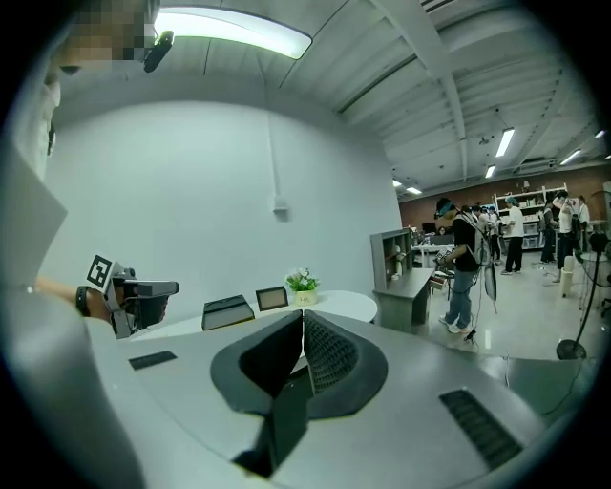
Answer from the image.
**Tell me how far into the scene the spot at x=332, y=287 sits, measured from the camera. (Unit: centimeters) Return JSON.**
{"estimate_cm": 115.0}

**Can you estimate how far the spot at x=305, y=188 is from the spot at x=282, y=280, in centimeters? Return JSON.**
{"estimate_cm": 69.9}

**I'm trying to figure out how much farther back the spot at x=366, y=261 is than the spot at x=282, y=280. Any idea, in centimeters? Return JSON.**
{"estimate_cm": 49.5}

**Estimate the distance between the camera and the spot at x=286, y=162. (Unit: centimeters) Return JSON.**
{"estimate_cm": 99.5}

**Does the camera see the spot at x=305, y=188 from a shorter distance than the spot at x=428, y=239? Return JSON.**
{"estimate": true}

